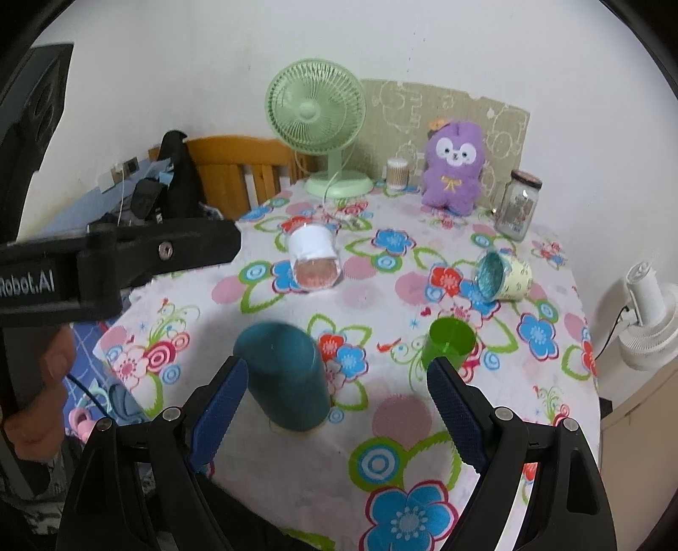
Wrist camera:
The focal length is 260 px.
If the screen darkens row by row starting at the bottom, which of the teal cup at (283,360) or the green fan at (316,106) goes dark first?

the teal cup

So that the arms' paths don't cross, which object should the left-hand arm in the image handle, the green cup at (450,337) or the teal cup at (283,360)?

the teal cup

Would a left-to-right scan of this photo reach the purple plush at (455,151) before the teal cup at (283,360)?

no

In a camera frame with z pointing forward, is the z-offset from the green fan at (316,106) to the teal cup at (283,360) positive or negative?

negative

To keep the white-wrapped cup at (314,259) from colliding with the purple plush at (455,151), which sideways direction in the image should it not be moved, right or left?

right

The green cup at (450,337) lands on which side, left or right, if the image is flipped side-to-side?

left

